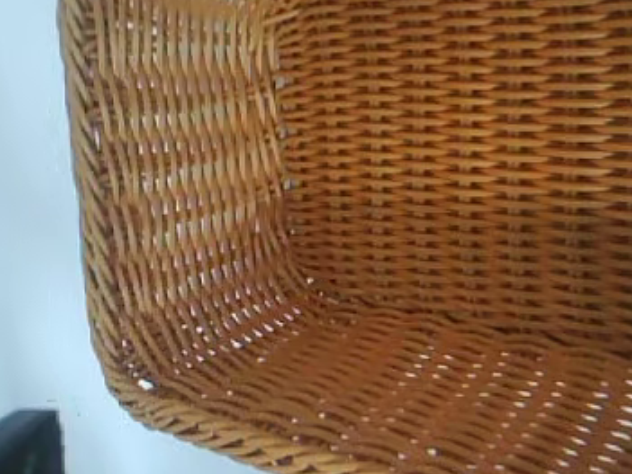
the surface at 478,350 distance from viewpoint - 0.317 m
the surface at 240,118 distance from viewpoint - 0.386 m
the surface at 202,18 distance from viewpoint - 0.369 m
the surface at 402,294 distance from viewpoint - 0.355 m
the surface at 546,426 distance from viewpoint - 0.269 m
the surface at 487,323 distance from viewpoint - 0.326 m
